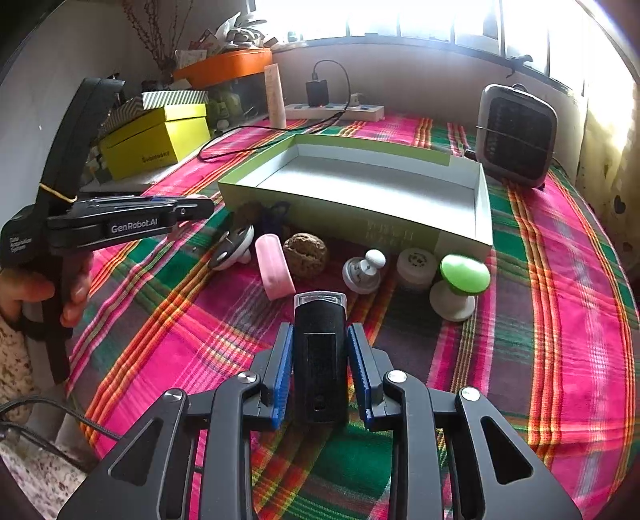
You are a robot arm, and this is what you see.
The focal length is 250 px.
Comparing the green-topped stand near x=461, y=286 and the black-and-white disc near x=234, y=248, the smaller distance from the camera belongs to the green-topped stand.
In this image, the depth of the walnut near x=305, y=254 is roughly 6.3 inches.
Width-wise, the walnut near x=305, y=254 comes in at 1.1 inches.
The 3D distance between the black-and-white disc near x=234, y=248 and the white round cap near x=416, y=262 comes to 4.9 inches.
